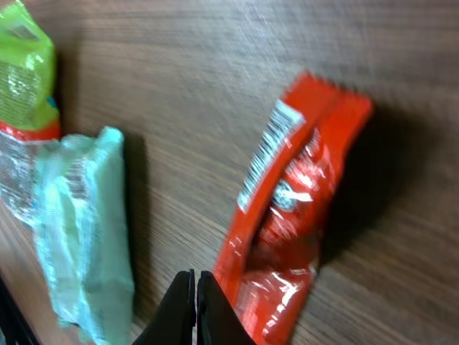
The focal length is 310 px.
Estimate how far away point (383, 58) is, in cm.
7.7
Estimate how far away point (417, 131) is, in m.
0.075
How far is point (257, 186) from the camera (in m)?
0.088
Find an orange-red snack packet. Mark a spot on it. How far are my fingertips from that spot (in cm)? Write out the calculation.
Where the fingertips would meet: at (194, 286), depth ≈ 9.5 cm
Orange-red snack packet: at (267, 264), depth ≈ 9.4 cm
Forward = object depth − fingertip depth = 9.4 − 9.5 = -0.1 cm
Right of the fingertips ≈ 2.2 cm
Down from the fingertips ≈ -0.7 cm
Distance = √(forward² + right² + down²) = √((-0.1)² + 2.2² + (-0.7)²) = 2.3 cm
